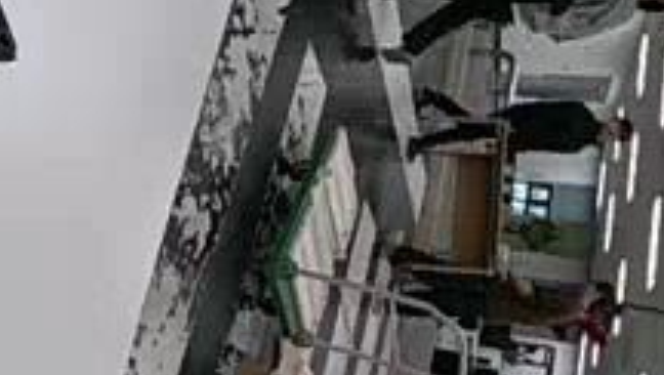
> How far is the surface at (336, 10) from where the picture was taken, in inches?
142.9in
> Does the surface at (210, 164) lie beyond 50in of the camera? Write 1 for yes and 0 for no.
1
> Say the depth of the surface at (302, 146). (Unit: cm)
333.2cm
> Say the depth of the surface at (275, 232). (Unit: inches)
122.3in
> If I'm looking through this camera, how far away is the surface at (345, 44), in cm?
388.3cm
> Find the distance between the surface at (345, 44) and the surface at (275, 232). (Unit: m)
1.316m
